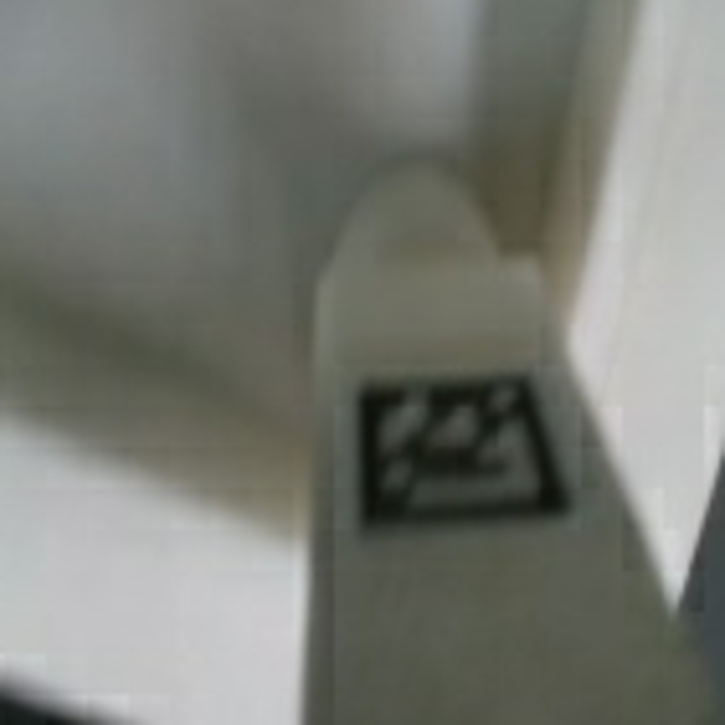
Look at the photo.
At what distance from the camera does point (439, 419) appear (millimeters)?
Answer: 86 mm.
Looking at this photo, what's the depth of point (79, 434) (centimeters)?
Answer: 13.0 cm.
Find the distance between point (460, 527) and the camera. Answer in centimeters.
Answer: 7.4 cm.
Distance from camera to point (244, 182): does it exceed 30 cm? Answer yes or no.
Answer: No.
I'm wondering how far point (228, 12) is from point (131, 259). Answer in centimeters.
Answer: 3.0 cm.
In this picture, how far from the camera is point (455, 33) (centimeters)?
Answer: 13.8 cm.
